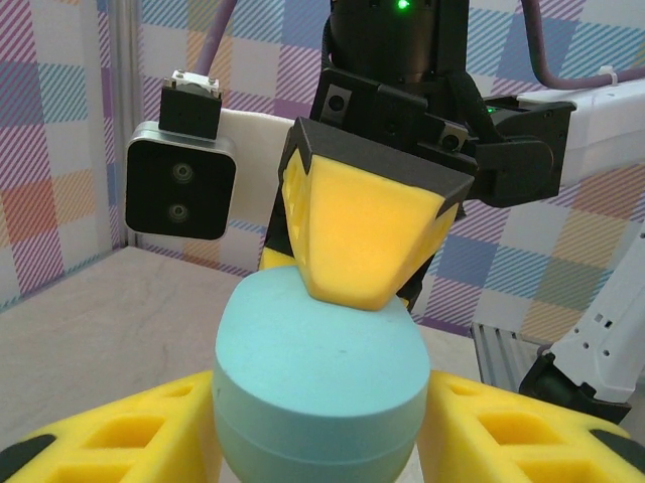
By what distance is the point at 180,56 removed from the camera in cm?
71.9

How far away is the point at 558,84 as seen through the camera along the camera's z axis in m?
0.235

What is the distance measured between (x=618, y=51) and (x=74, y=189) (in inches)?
35.27

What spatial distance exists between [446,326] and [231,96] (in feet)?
1.955

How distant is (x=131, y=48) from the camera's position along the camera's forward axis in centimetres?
71.6

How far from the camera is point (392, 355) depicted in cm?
7.1

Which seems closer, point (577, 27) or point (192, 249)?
point (577, 27)

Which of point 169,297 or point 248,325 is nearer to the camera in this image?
point 248,325

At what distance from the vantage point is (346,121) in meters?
0.147

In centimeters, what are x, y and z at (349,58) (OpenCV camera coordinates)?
(1.7, -9.4, 20.1)

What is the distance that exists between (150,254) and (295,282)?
0.794 m

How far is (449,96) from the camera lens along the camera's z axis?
0.676 feet

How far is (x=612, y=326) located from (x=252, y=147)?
1.237 feet

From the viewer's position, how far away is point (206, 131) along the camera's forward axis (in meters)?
0.160

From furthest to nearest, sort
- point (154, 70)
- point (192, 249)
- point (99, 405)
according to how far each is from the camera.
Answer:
point (192, 249) → point (154, 70) → point (99, 405)

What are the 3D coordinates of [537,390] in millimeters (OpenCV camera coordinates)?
(242, 162, 429)

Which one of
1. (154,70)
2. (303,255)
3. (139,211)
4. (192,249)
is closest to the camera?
(303,255)

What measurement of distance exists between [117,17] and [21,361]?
0.582 m

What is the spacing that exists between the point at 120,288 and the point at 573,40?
0.811 meters

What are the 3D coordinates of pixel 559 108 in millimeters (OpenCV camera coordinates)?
(138, -77, 223)

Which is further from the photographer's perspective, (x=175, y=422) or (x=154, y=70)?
(x=154, y=70)

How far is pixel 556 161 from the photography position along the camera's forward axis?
236mm

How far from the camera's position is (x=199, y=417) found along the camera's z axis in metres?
0.070
